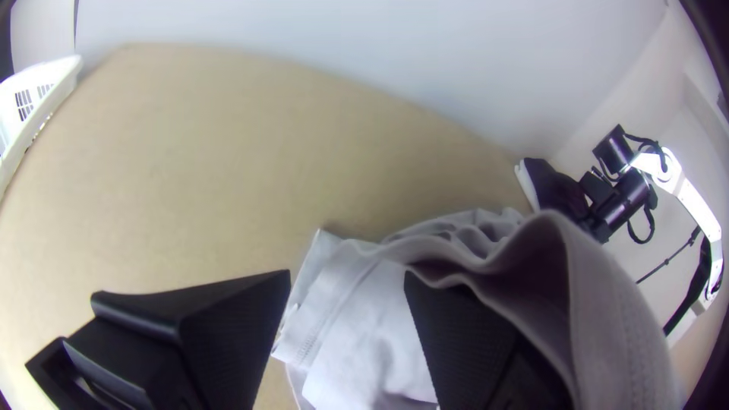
Depth difference? the spot at 290,20 vs. the spot at 301,192. Use m.
Answer:
0.131 meters
how about the spot at 167,49, is it farther than 0.1 meters from the camera
Answer:
yes
how far away is the spot at 491,168 from the camera in this shot
Use m.
Answer:
0.492 meters
the depth at the spot at 440,211 in m?
Answer:
0.328 meters
Depth of the spot at 178,254 from the viewer in m?
Answer:
0.171 meters
